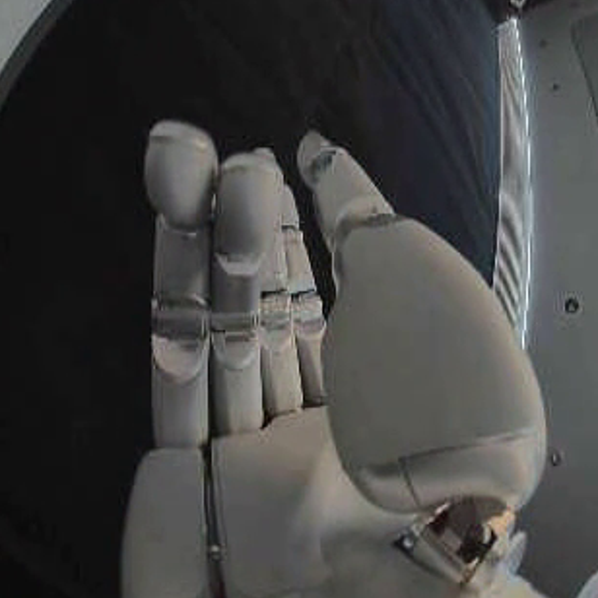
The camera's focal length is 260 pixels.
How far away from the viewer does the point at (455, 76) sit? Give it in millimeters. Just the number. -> 1029
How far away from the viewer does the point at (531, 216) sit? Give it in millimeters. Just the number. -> 1278
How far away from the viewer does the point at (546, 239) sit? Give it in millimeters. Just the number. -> 1162
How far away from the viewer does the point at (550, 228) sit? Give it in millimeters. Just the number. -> 1141
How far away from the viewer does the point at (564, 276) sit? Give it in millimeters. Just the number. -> 1035
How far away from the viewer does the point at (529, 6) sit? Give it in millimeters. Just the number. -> 1176
